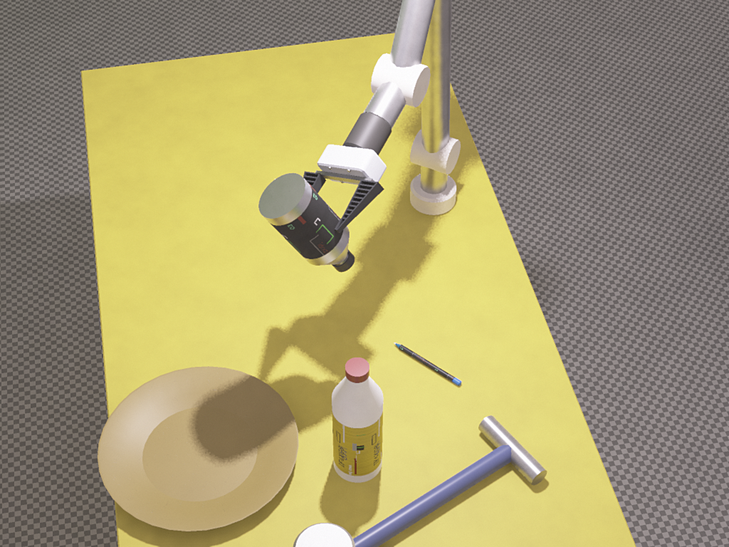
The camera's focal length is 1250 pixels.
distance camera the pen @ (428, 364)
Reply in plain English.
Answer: Its depth is about 1.79 meters.
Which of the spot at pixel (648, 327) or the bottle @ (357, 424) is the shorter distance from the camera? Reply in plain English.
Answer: The bottle @ (357, 424) sits closer.
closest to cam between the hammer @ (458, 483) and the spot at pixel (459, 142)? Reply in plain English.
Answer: The hammer @ (458, 483) is in front.
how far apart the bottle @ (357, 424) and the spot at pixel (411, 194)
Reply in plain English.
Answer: They're about 0.55 meters apart.
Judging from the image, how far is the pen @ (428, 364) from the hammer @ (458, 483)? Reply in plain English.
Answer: Best guess: 0.22 meters.
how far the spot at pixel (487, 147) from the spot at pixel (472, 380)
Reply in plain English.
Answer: It comes to 1.66 meters.
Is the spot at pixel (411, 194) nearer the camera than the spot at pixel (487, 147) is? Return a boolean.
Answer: True
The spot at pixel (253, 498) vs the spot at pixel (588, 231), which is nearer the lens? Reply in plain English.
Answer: Should be the spot at pixel (253, 498).
